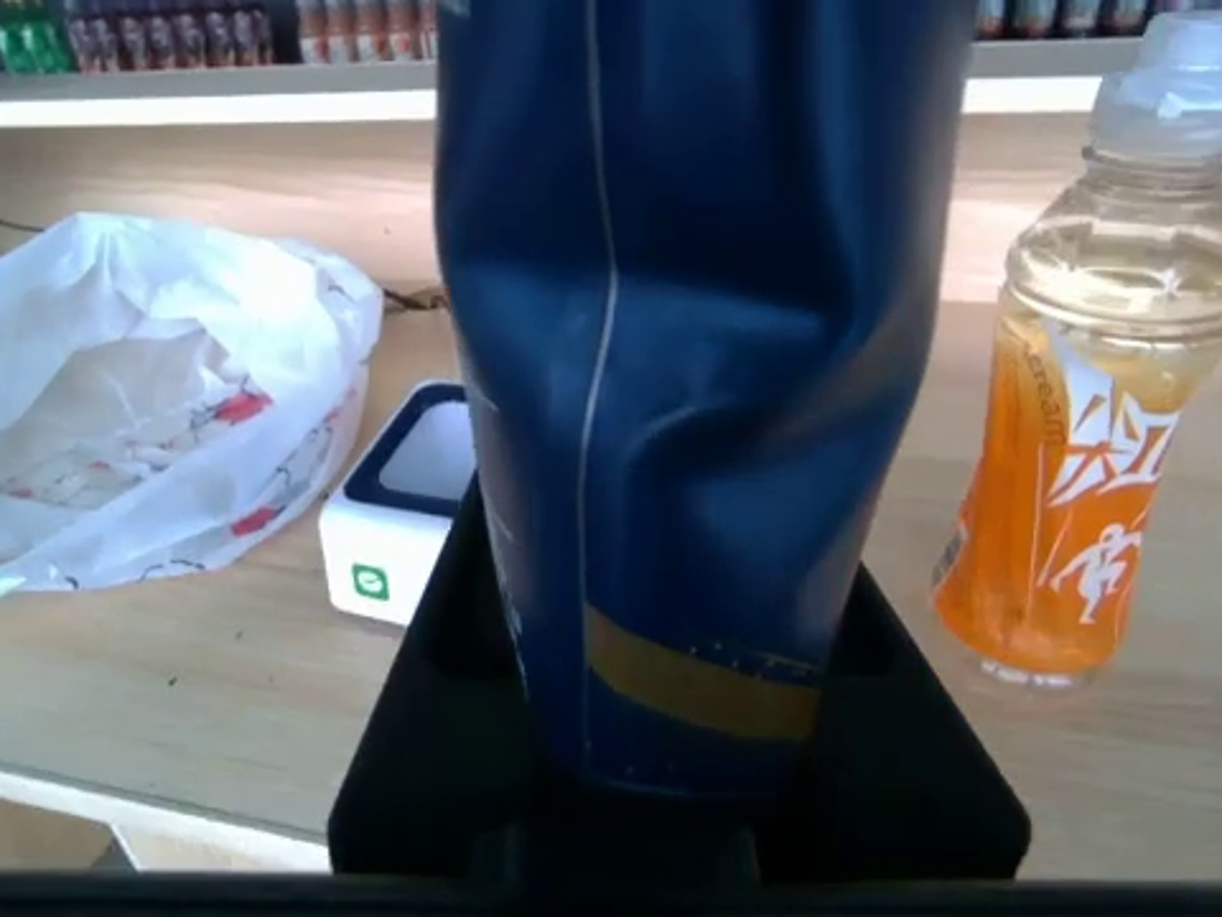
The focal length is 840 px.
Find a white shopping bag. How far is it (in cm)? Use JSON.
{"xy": [62, 436], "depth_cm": 54.8}
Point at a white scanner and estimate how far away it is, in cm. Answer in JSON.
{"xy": [406, 497], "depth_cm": 36.9}
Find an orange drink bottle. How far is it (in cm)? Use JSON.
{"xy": [1095, 406], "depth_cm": 24.9}
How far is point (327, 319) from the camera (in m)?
0.546
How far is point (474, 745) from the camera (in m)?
0.071
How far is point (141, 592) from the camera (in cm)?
42.1
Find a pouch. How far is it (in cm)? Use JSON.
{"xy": [701, 332], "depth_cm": 4.9}
